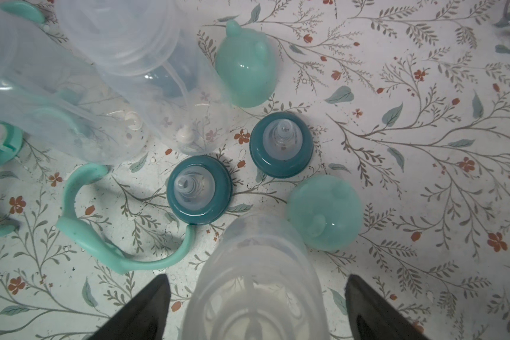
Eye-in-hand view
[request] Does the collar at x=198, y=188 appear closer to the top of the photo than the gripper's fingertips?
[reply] yes
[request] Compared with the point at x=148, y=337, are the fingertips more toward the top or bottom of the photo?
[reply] top
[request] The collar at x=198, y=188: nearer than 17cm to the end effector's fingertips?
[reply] yes
